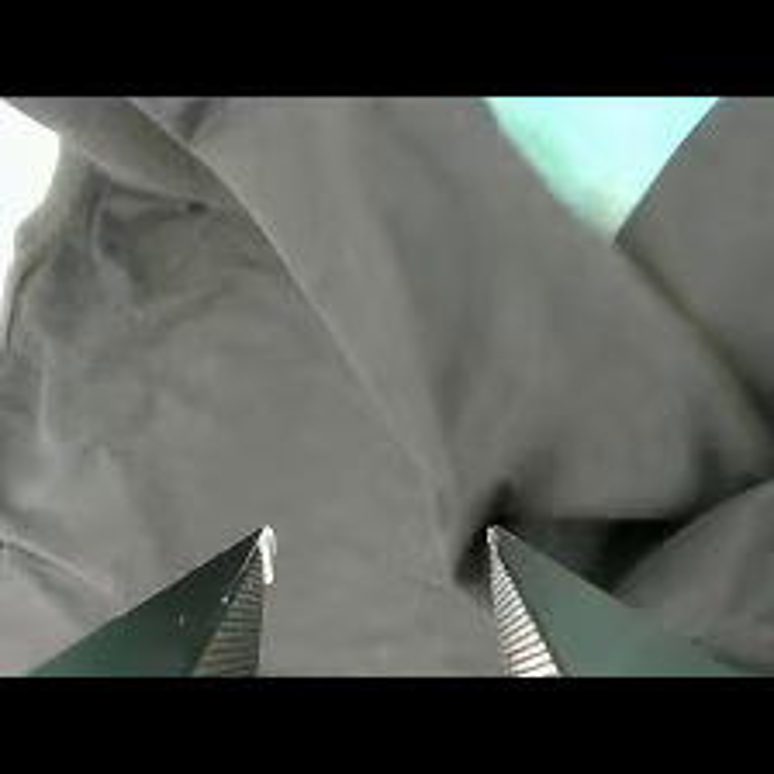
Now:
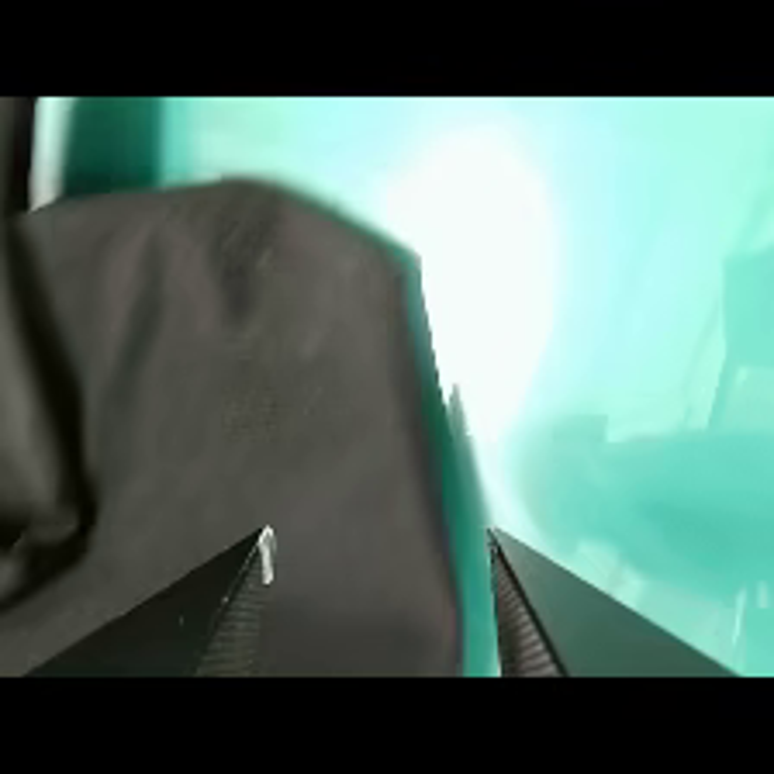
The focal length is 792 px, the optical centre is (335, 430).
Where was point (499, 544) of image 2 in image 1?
on the gripper
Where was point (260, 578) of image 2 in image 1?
on the gripper
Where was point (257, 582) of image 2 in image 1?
on the gripper
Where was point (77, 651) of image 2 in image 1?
on the gripper
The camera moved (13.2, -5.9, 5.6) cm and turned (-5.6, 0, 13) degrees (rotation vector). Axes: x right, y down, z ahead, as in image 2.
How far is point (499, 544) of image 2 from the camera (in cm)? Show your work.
Same point in image 1: it moves with the camera, so can't triangulate
Depth by eye ≈ 15.3 cm
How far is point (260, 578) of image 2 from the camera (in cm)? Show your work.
Same point in image 1: it moves with the camera, so can't triangulate
Depth by eye ≈ 15.6 cm
